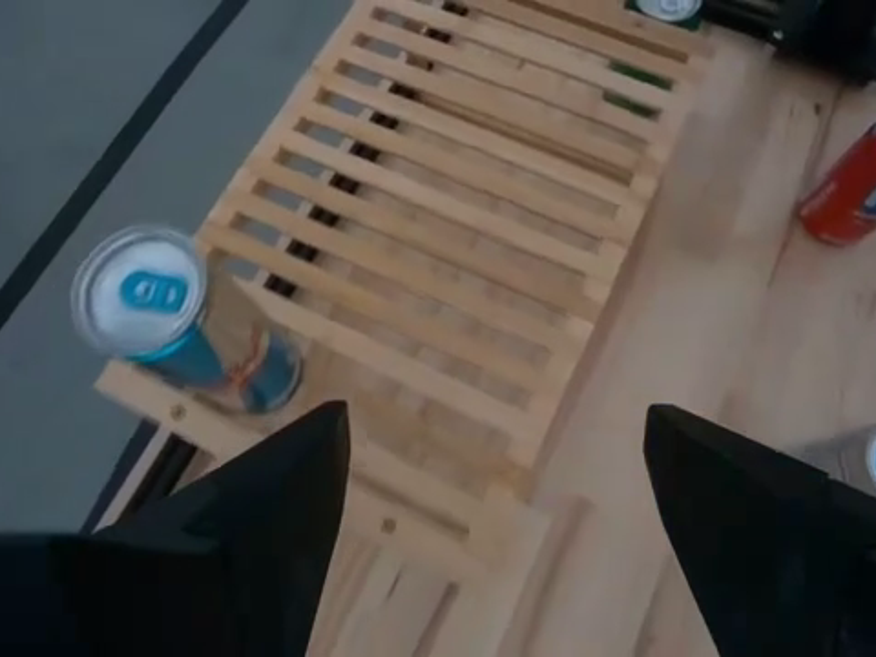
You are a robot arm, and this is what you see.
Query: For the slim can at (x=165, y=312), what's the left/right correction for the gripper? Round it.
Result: In the left-right direction, the slim can at (x=165, y=312) is displaced from the claw by 12 cm left.
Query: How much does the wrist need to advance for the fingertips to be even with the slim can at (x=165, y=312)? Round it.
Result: The slim can at (x=165, y=312) lies ahead of the gripper tips, along the gripper axis, by 11 cm.
